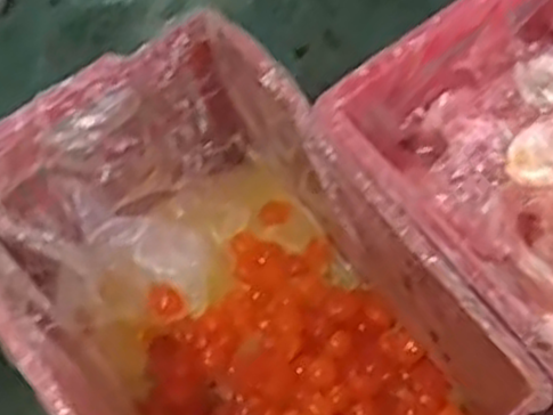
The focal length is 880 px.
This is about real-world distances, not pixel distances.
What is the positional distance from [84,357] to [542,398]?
0.383 meters

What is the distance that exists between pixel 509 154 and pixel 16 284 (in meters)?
0.417

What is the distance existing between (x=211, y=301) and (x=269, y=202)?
0.383ft

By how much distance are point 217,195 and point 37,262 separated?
0.186 metres

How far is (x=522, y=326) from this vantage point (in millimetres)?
626

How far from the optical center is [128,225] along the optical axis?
868mm

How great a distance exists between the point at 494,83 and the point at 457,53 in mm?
42

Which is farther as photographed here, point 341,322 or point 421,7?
point 421,7

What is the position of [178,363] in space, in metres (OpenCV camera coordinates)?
(-0.094, 0.150, 0.854)

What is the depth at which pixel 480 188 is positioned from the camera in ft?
2.414

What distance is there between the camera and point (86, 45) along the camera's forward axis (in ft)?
3.401

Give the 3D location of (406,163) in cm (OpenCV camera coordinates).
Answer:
(10.3, -3.4, 69.7)

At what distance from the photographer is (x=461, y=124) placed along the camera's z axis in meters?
0.767

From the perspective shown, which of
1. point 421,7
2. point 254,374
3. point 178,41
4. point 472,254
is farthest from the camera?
point 421,7

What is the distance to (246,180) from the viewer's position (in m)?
0.911

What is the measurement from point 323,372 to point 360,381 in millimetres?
36

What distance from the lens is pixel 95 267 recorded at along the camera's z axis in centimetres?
83.4

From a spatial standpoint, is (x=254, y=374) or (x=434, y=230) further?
(x=254, y=374)

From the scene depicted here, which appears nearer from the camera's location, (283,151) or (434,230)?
(434,230)

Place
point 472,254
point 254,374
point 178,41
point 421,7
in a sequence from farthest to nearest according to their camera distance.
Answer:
point 421,7 → point 254,374 → point 178,41 → point 472,254

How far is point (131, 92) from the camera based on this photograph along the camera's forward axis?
774 millimetres

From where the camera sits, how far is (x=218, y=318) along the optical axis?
34.62 inches

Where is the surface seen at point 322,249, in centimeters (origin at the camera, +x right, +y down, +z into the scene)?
(4.7, 4.2, 89.7)
